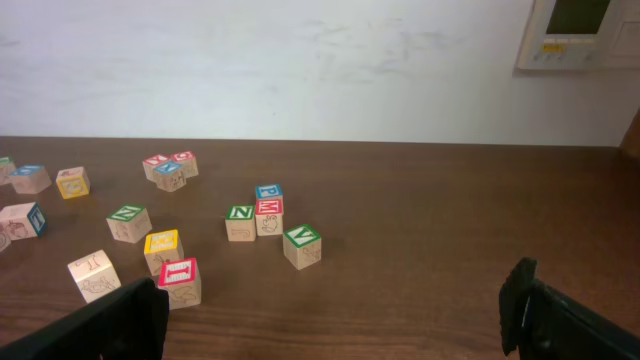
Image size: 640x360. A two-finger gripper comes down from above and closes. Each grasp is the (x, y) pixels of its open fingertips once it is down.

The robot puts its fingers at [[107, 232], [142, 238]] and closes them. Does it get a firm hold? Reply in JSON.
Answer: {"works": true}

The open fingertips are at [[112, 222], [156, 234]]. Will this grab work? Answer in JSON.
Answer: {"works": true}

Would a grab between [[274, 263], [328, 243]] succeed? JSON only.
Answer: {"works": true}

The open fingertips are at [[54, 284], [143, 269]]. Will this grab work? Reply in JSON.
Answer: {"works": true}

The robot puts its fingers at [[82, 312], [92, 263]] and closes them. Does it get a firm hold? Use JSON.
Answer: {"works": true}

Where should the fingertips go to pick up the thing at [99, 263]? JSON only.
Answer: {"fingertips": [[76, 321], [118, 252]]}

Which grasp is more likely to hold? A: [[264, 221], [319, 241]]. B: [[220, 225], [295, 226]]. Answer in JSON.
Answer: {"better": "B", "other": "finger_hits_object"}

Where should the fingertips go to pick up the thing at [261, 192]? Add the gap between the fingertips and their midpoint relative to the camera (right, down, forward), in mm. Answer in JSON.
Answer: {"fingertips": [[222, 222], [292, 214]], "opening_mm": 85, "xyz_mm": [-72, 48, 398]}

